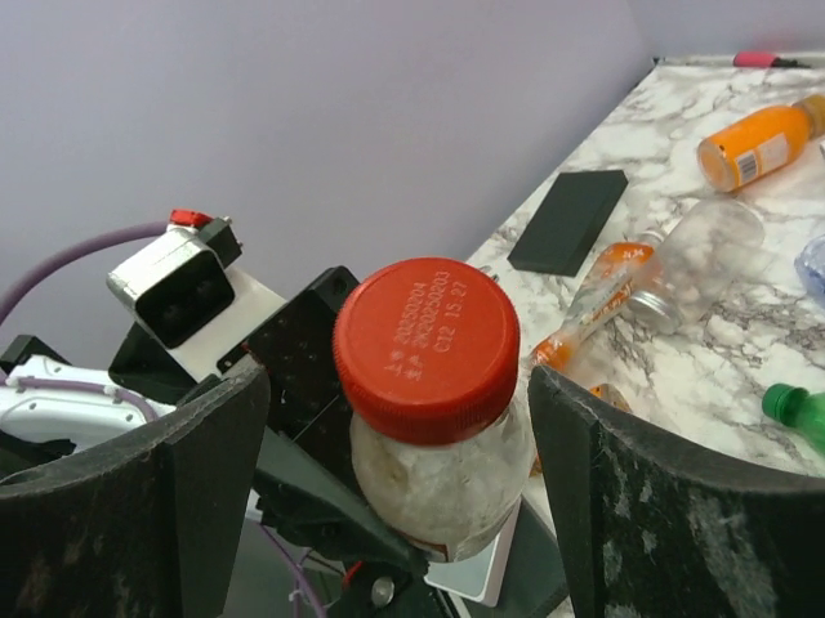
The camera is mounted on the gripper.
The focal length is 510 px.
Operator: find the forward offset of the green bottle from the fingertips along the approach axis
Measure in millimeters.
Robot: 106 millimetres
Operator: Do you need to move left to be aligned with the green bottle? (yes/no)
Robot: no
